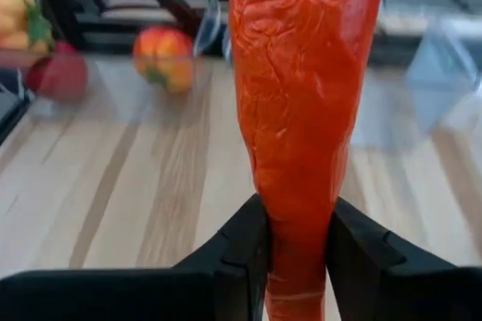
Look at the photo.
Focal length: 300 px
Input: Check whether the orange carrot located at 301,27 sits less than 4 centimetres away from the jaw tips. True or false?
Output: false
